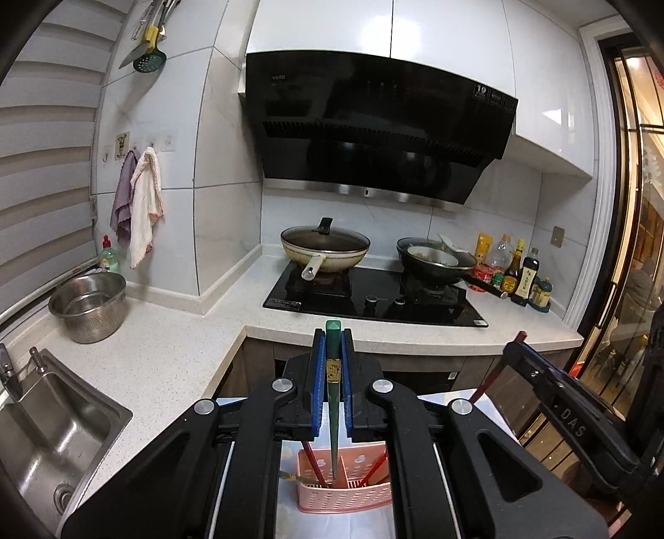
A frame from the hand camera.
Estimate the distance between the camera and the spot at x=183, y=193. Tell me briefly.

21.7 inches or so.

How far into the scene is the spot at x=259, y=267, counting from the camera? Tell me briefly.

41.1 inches.

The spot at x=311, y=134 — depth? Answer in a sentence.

I'd estimate 32.7 inches.

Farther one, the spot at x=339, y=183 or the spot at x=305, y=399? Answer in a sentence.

It would be the spot at x=339, y=183.

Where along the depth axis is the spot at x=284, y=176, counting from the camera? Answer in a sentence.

That's 39.7 inches.

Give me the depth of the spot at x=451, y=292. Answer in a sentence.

I'd say 36.6 inches.

